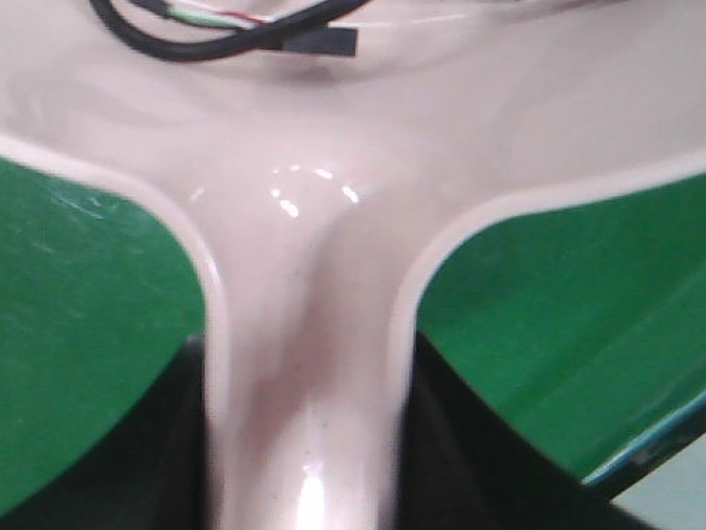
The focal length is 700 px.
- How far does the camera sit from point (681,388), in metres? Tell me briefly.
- Roughly 0.217 m.
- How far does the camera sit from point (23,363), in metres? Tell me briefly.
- Roughly 0.222 m.
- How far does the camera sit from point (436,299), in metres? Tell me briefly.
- Roughly 0.206 m.
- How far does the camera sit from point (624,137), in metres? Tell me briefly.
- Roughly 0.102 m.
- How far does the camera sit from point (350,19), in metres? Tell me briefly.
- Roughly 0.151 m.
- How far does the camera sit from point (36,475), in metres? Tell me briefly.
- Roughly 0.254 m.
